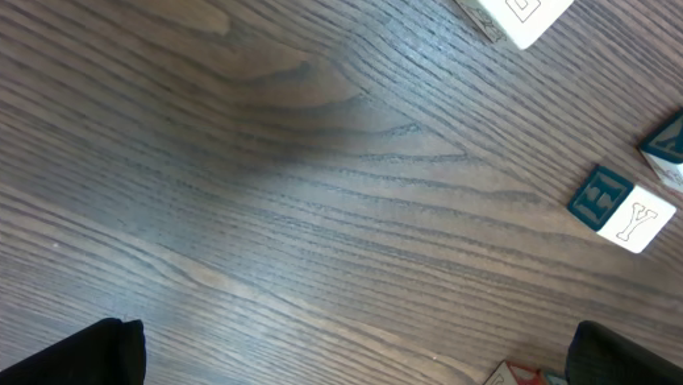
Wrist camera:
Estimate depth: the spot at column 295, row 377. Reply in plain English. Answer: I'd estimate 27.4 cm.
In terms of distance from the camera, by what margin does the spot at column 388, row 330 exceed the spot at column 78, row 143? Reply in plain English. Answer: It's 6.6 cm farther away.
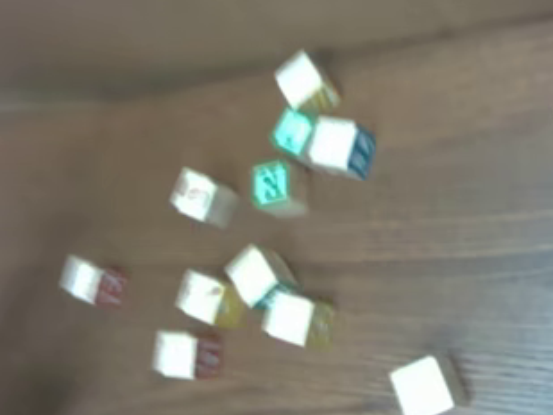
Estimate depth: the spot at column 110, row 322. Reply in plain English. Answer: I'd estimate 52.1 cm.
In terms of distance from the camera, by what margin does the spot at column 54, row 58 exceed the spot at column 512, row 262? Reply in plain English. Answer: It's 24.2 cm farther away.
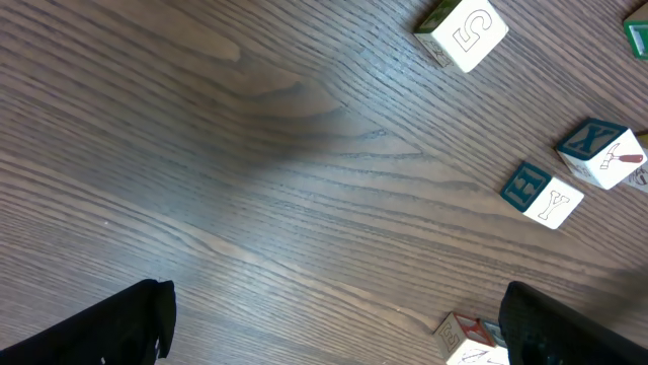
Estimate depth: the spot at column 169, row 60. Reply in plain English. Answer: I'd estimate 18.4 cm.
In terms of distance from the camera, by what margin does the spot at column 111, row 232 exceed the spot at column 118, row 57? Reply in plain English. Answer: It's 4.3 cm farther away.
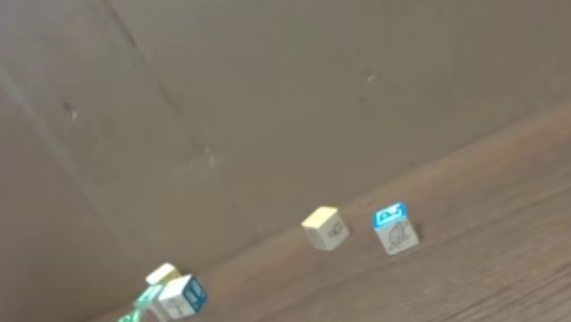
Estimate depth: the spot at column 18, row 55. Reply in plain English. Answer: I'd estimate 61.6 cm.
